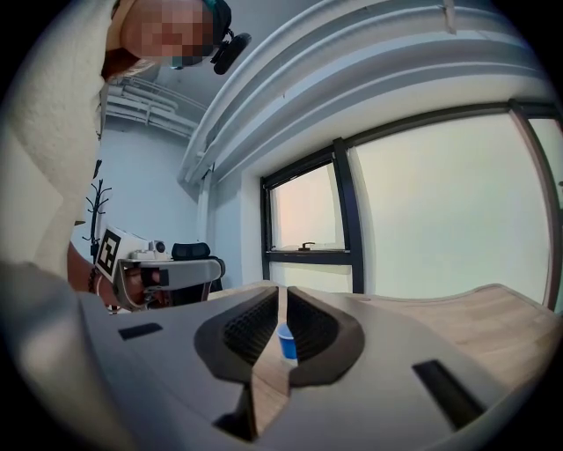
real distance the point at (172, 149) to the point at (339, 277) = 278.6 centimeters.
the point at (289, 141) depth value = 93.5 centimeters.
shallower of the blue cup @ (286, 343) and the point at (292, 128) = The blue cup @ (286, 343).
